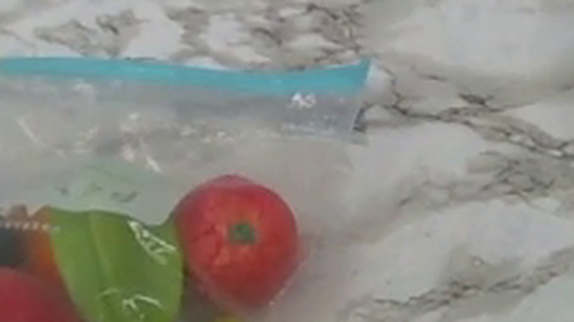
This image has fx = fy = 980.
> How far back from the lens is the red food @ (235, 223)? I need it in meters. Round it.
around 0.45 meters
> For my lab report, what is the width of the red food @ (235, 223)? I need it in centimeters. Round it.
around 5 centimeters
